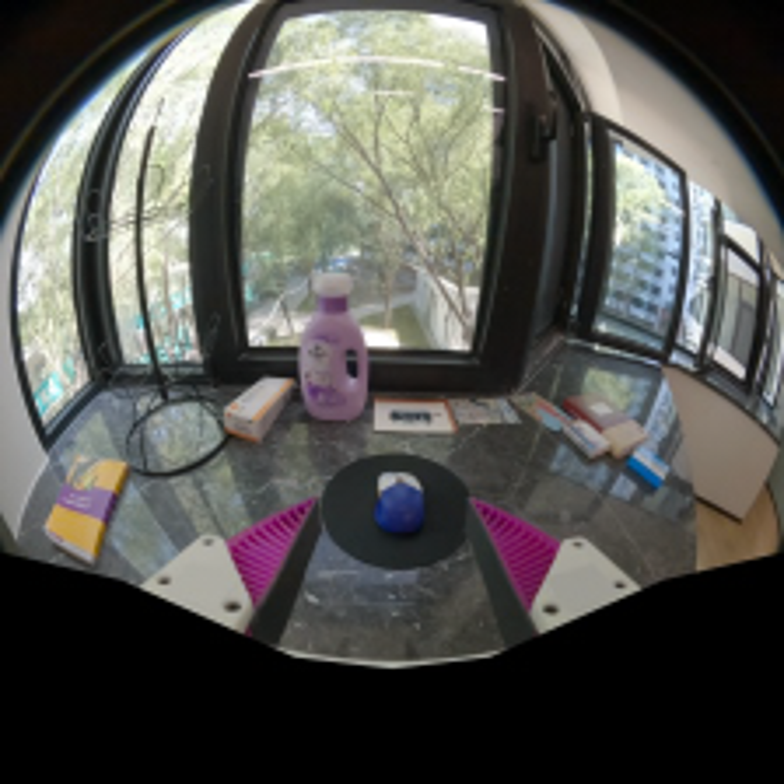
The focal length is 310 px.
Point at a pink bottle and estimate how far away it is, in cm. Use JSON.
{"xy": [327, 386], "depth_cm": 54.3}
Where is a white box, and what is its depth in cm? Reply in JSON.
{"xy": [253, 411], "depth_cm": 50.2}
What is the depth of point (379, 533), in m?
0.369
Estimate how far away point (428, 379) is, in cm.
68.0
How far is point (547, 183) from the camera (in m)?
0.448
